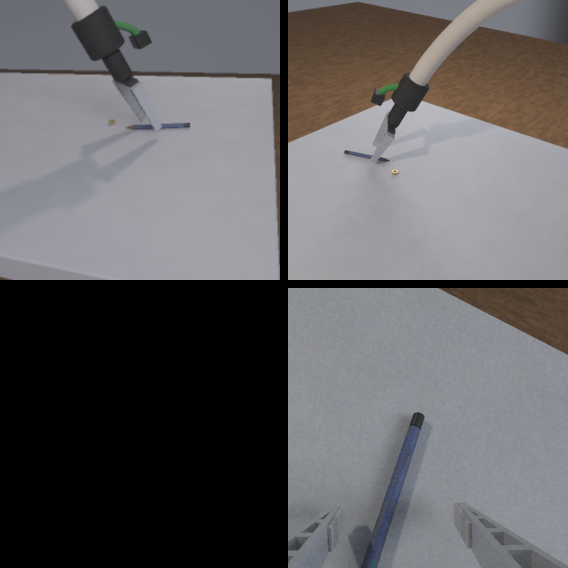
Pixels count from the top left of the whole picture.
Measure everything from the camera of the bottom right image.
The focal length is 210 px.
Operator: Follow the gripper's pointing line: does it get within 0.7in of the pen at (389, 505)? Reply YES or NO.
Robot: YES
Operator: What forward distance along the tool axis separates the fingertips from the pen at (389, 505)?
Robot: 0.5cm
